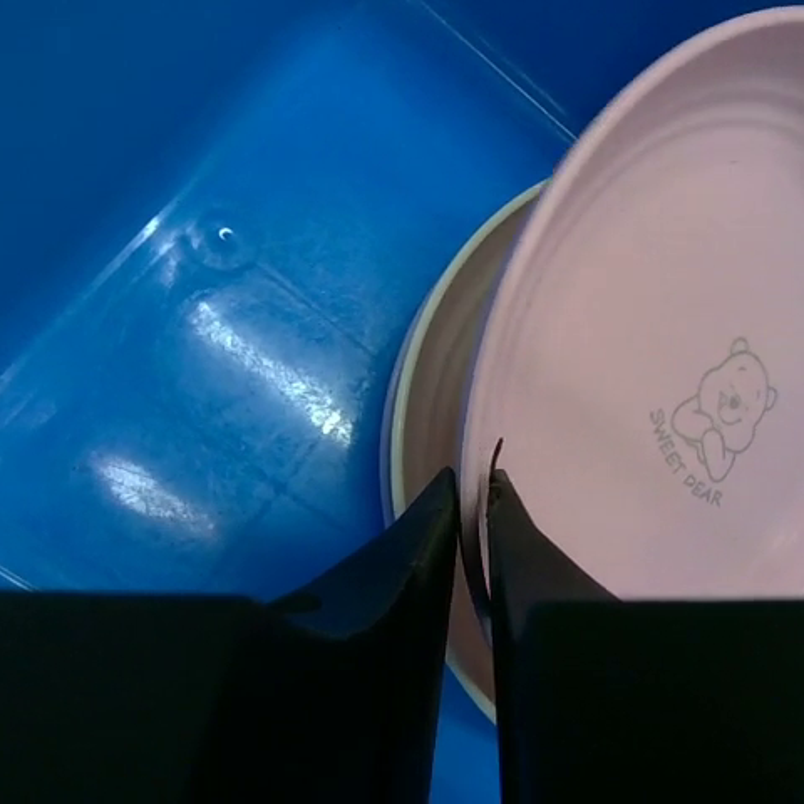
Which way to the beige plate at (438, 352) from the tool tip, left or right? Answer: Confirmed: left.
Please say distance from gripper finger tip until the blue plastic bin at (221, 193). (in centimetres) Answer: Roughly 13.6 centimetres.
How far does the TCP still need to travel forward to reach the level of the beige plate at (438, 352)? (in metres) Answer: I'd say 0.063 metres.
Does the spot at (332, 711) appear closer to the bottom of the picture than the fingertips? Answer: Yes.
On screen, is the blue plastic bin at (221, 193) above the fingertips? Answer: Yes.
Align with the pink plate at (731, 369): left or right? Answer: Going by the photo, right.
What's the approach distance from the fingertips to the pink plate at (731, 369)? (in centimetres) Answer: 3.9 centimetres in the pointing direction.
